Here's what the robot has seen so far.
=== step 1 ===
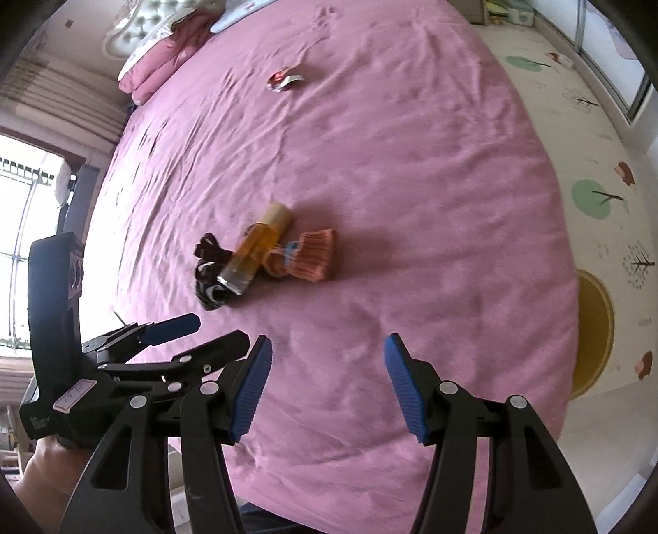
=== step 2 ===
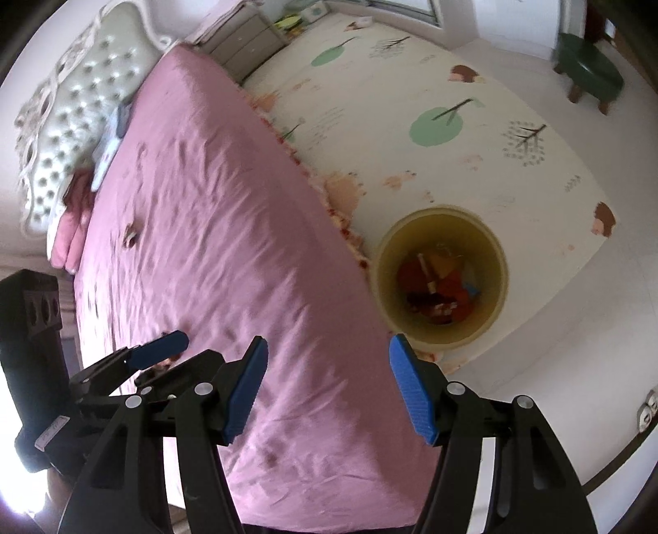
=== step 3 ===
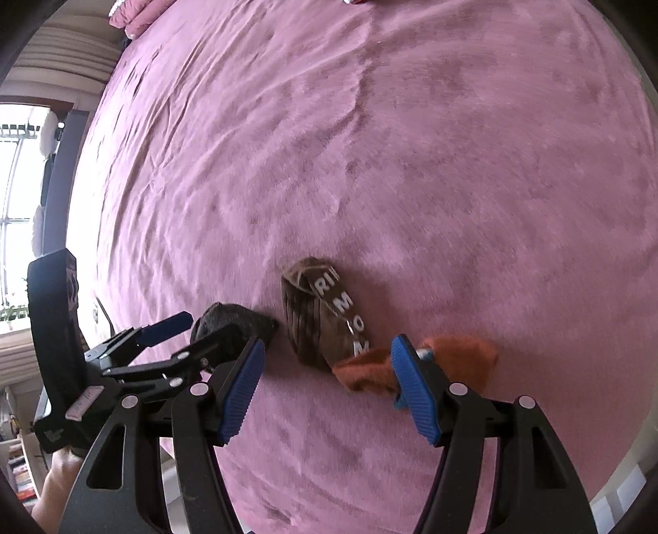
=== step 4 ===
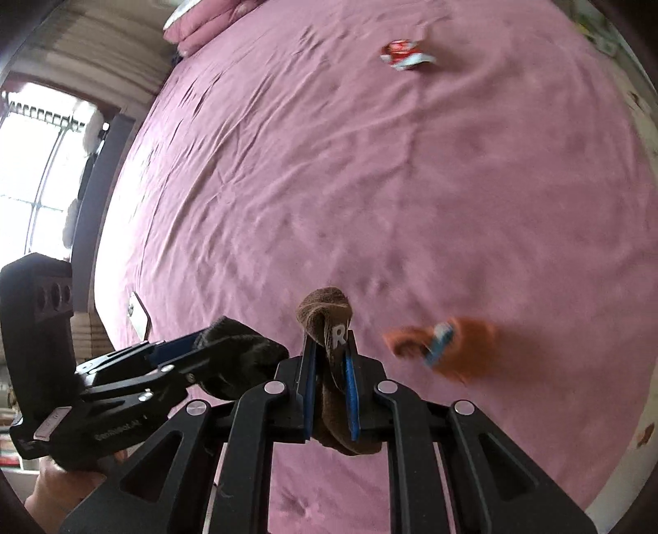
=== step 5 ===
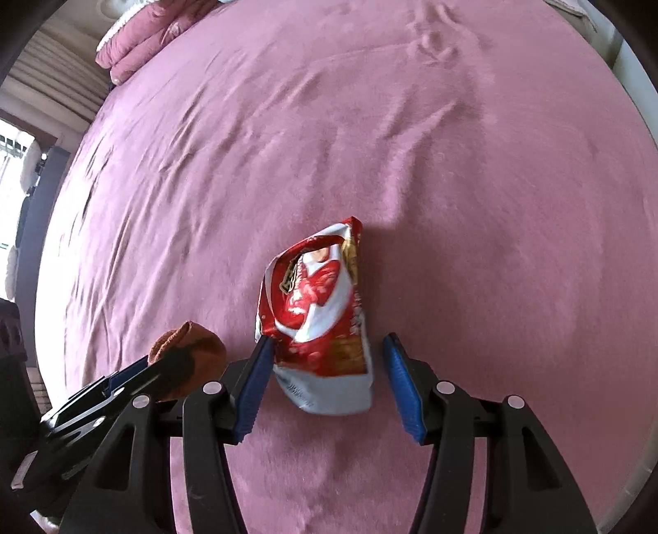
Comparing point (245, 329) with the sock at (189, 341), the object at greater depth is point (245, 329).
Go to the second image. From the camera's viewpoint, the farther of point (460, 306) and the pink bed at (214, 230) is point (460, 306).
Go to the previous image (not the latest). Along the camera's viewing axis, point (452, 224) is 8.4in out.
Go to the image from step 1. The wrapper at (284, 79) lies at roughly 13.6in from the camera.
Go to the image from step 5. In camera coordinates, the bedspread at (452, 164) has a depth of 5.1in.
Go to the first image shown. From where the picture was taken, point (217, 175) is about 16.4in away.
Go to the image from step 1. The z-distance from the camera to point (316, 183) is 12.4in.
